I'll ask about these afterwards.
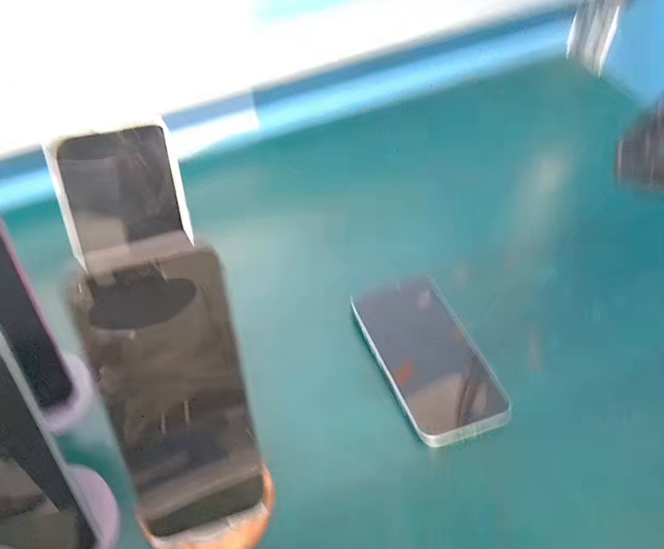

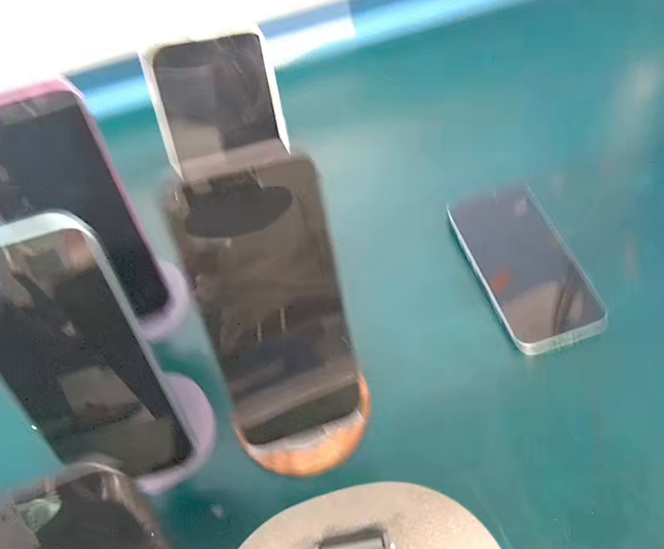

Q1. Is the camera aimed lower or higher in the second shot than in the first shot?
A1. lower

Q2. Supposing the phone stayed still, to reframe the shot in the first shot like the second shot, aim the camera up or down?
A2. down

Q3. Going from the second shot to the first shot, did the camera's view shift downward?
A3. no

